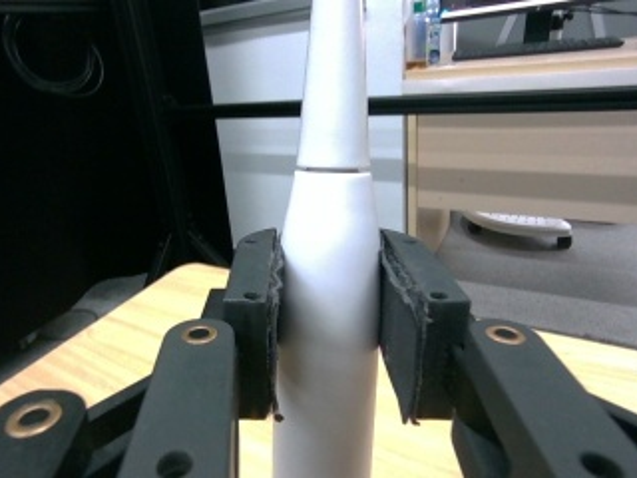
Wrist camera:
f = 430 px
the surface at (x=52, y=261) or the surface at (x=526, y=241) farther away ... surface at (x=526, y=241)
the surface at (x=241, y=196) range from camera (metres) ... 1.64
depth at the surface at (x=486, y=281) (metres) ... 1.56
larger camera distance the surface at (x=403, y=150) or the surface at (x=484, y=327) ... surface at (x=403, y=150)
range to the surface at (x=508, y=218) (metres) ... 1.76
